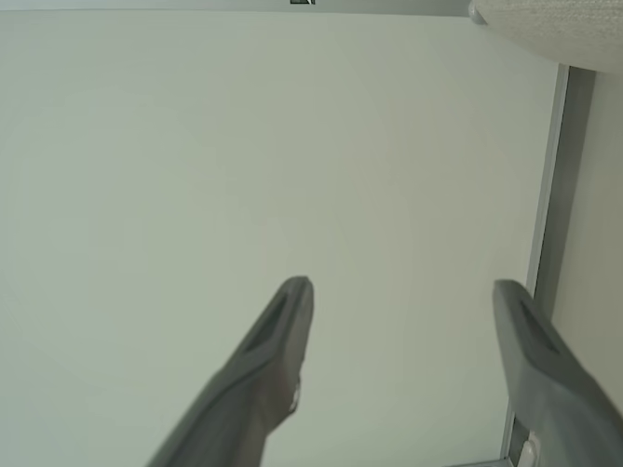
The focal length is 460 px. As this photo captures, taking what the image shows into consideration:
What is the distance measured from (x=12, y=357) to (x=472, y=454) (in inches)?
37.39

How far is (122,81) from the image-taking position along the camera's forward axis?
0.724m

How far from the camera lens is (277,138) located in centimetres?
74.9

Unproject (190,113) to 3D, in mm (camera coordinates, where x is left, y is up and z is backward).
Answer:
(180, 182, -740)

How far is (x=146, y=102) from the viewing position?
735 millimetres

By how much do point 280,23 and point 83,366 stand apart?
69.8 centimetres

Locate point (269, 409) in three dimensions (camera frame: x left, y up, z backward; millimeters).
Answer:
(8, -34, -88)

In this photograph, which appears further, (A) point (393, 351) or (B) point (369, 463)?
(B) point (369, 463)

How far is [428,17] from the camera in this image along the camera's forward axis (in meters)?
0.679

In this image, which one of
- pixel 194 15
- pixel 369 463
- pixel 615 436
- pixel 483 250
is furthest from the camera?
pixel 369 463

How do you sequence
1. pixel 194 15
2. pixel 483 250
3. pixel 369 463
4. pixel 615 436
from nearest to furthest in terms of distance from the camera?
1. pixel 615 436
2. pixel 194 15
3. pixel 483 250
4. pixel 369 463

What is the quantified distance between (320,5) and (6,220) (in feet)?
1.956

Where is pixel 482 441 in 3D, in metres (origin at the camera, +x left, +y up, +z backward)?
(-0.387, -0.475, -0.973)

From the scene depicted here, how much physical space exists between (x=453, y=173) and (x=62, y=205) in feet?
2.086

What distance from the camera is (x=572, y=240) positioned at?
0.800 meters

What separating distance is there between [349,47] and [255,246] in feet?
1.172

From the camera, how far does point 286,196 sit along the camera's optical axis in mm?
782

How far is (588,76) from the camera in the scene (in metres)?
0.716

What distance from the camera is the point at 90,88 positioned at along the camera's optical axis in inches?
28.71

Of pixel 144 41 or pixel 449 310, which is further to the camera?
pixel 449 310

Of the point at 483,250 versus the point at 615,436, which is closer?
the point at 615,436

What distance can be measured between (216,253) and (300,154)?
225mm

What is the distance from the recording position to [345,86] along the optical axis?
71.8 cm
